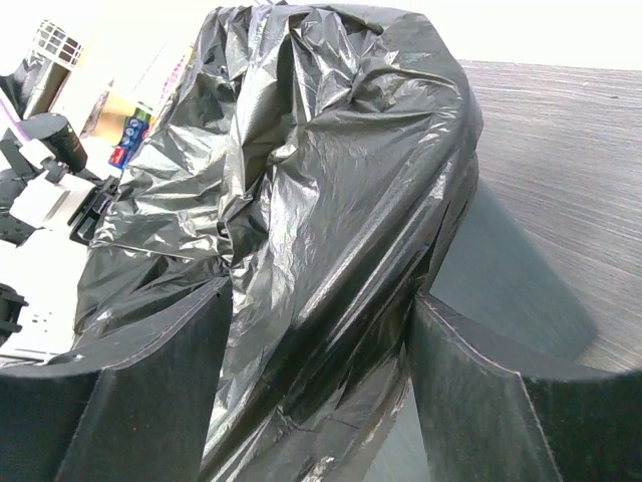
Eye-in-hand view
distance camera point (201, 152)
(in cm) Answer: 35.5 centimeters.
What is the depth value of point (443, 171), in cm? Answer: 12.7 centimeters.
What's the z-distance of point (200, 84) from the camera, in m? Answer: 0.322 meters.
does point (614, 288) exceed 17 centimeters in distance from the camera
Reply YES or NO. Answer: YES.
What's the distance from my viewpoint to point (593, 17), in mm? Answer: 433 millimeters.
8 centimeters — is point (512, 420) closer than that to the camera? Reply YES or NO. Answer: YES.
